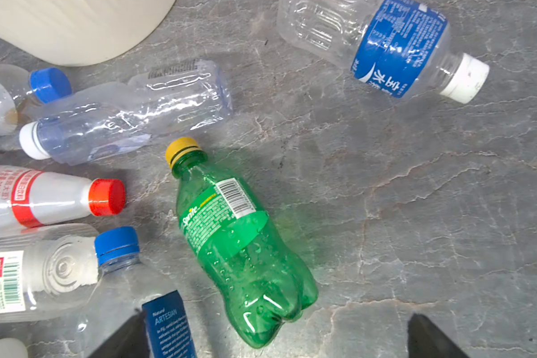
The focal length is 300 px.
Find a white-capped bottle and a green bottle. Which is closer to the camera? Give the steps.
White-capped bottle: at (369, 30), depth ≈ 21.9 cm
Green bottle: at (261, 277), depth ≈ 19.3 cm
Comparison: 19.3 < 21.9
Answer: green bottle
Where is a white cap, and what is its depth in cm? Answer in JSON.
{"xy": [468, 78], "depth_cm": 21.9}
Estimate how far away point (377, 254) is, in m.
0.246
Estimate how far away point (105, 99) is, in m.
0.246
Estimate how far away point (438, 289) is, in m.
0.235
